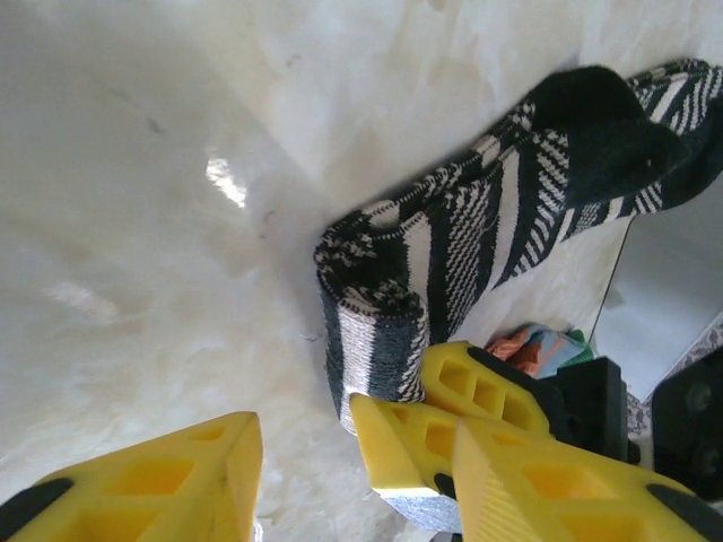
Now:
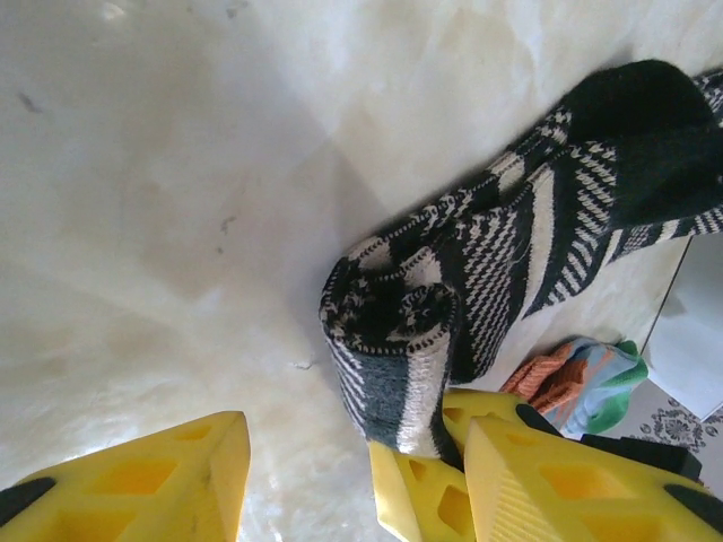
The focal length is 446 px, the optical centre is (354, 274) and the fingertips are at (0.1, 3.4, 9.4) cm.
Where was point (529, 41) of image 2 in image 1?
[491, 78]
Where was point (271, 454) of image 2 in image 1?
[279, 419]
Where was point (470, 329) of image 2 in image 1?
[446, 289]
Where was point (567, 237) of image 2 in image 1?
[530, 214]
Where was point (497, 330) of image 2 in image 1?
[467, 291]
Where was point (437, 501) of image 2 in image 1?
[423, 437]
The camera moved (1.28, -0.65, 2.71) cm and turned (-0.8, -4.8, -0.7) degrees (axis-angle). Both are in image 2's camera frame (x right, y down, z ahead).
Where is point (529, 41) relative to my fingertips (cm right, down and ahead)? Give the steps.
Match in image 1: (491, 78)
Lens distortion: small, but the shift is too small to rely on once the turn is undone
Depth by eye: about 10.2 cm
Right of the camera = (x - centre x) * depth / focal length = (529 - 354) * 10.2 / 446 = 4.0 cm
Down from the camera = (y - centre y) * depth / focal length = (41 - 274) * 10.2 / 446 = -5.3 cm
Offset = (right, down, depth) - fingertips = (4.0, -5.3, 10.2) - (0.1, 3.4, 9.4) = (3.9, -8.7, 0.8) cm
Would closing now pinch that exact spot? no
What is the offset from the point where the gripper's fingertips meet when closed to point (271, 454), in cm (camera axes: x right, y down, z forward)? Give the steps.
Match in image 1: (279, 419)
Lens distortion: small
Without the rotation = (279, 419) rotated by (0.8, 4.8, 0.7) degrees = (316, 410)
Parallax in x = 316 - 271 = 45 px
Pixels from centre = 316 - 354 = -38 px
Depth = (focal length * move right - pixels from centre * move ahead) / parallax = (446 * 1.28 - (-38) * 2.71) / 45 = (570.88 - (-102.98)) / 45 = 673.86 / 45 = 15.0 cm
Right of the camera = (x - centre x) * depth / focal length = (271 - 354) * 15.0 / 446 = -2.8 cm
Down from the camera = (y - centre y) * depth / focal length = (454 - 274) * 15.0 / 446 = 6.1 cm
Offset = (right, down, depth) - fingertips = (-2.8, 6.1, 15.0) - (0.1, 3.4, 9.4) = (-2.9, 2.7, 5.6) cm
Would closing now pinch that exact spot? no
